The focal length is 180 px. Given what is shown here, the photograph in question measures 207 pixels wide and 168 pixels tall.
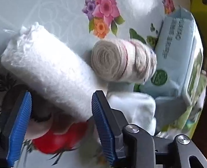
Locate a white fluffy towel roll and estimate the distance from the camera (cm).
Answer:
(49, 70), 11.9 cm

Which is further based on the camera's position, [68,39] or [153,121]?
[153,121]

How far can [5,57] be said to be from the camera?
0.333ft

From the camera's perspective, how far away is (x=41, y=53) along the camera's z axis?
112 millimetres

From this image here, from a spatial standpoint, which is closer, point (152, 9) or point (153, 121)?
point (153, 121)

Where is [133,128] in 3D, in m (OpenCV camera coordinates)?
(0.015, 0.022, 0.085)

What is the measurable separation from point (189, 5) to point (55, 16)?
0.38 meters

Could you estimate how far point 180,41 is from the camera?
0.24m

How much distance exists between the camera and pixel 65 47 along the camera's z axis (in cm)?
13.5

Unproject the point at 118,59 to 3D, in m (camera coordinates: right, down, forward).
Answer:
(0.014, -0.021, 0.154)

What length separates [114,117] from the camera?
9.3 centimetres

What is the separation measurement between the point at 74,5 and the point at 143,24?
119mm

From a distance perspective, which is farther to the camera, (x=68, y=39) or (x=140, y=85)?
(x=140, y=85)

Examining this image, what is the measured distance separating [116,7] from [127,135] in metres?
0.15

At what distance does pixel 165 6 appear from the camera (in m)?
0.28

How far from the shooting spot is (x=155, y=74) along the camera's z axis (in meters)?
0.24

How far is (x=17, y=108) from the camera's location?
87mm

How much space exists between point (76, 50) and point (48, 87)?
2.14 inches
